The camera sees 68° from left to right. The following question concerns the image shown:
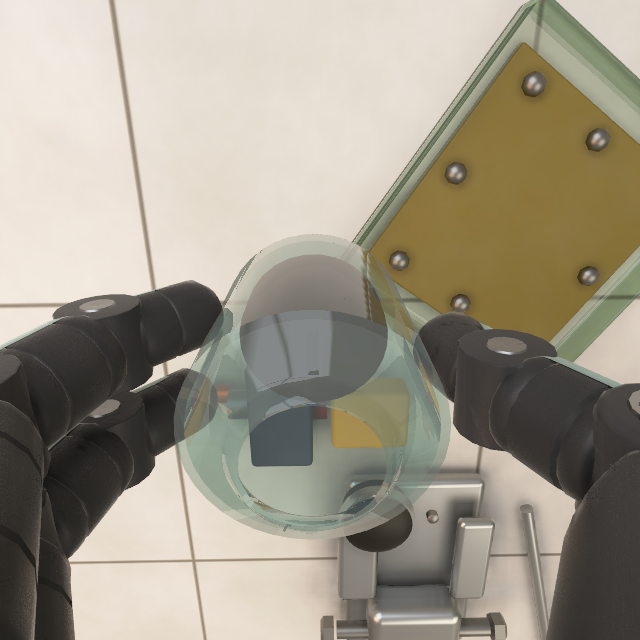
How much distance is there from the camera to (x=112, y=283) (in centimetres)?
37.7

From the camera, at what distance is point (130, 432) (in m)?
0.130

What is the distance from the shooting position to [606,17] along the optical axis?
1.028 ft

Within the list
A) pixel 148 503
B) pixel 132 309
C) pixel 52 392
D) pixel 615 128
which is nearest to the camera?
pixel 52 392

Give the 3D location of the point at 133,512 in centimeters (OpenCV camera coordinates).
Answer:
(-18.2, 18.8, 46.3)

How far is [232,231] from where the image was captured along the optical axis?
1.190 feet

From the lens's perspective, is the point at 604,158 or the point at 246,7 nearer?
the point at 246,7

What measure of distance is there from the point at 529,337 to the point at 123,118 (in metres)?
0.318

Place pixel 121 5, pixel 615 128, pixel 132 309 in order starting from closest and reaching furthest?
1. pixel 132 309
2. pixel 121 5
3. pixel 615 128

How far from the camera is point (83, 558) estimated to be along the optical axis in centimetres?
48.4

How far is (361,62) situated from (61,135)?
0.710 ft

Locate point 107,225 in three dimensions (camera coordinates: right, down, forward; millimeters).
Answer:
(-161, -72, 360)

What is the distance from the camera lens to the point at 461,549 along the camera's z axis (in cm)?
43.5

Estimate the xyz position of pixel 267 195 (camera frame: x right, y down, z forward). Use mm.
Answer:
(-39, -93, 353)

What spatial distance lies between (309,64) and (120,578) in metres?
0.516

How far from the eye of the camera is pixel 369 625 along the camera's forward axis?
0.455 m

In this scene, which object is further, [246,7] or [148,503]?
[148,503]

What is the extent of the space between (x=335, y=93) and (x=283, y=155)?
0.180ft

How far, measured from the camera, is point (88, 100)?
1.077 ft

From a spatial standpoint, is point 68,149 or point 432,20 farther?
point 68,149

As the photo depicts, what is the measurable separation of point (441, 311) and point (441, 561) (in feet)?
0.861

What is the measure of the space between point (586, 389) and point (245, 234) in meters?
0.298

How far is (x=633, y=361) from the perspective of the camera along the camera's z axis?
0.408 m
